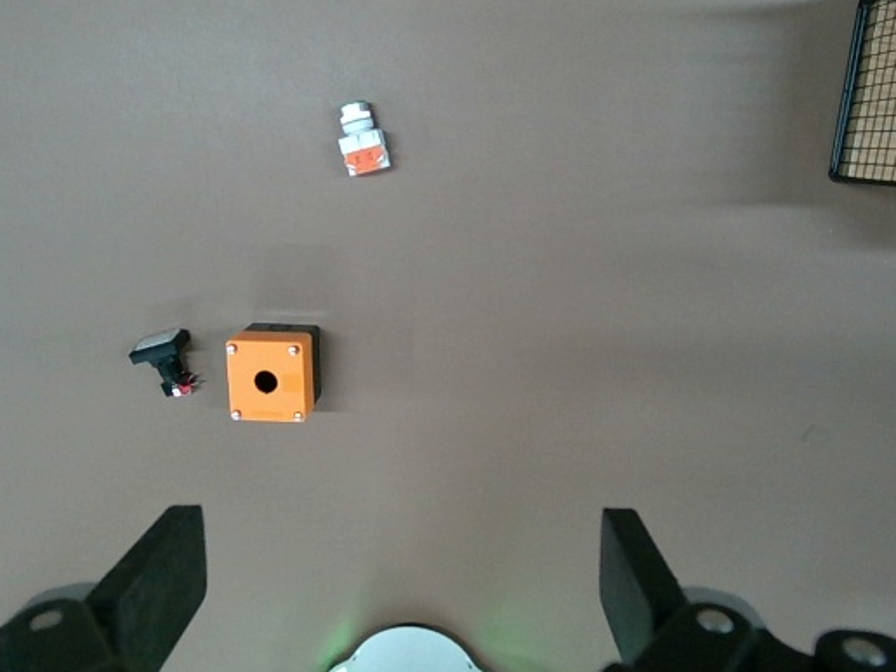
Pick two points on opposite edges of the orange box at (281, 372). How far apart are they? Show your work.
Actual span ≈ 8.2 cm
Opposite edges: (229, 374), (319, 371)
Apparent span = √((319 − 229)² + (374 − 371)²) = 90 px
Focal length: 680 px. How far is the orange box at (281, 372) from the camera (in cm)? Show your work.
Depth = focal length × actual span ÷ apparent span = 680 × 8.2 ÷ 90 = 62.0 cm
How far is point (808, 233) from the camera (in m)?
0.615
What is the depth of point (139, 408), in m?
0.698
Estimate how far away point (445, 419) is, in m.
0.678
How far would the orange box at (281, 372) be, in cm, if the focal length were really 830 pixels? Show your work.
Depth = focal length × actual span ÷ apparent span = 830 × 8.2 ÷ 90 = 75.6 cm
